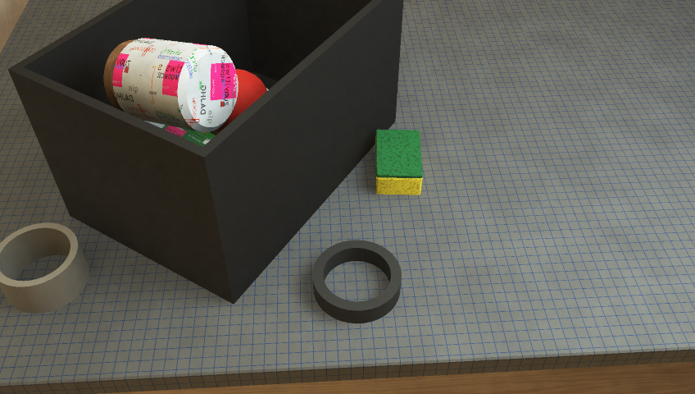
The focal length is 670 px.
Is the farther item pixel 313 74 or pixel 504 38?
pixel 504 38

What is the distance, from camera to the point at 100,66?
783mm

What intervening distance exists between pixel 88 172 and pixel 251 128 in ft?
0.721

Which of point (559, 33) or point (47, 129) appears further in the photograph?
point (559, 33)

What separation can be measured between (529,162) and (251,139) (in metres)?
0.435

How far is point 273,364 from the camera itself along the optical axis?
698 mm

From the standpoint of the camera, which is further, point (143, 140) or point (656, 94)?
point (656, 94)

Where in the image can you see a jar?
(172, 83)

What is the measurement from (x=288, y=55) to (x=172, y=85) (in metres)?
0.378

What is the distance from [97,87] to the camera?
79.1cm

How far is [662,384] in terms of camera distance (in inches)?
56.43

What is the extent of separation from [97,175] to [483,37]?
0.694 metres

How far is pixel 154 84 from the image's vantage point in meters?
0.657

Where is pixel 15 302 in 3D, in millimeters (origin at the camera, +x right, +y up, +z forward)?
(-362, -115, 733)

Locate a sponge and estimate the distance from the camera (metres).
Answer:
(398, 162), 0.864 metres

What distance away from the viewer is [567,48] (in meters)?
1.116

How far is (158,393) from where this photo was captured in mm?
1416

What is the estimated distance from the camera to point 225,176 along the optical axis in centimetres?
63.8

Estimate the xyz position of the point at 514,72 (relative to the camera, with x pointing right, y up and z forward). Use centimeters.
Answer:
(26.5, 19.7, 106.8)
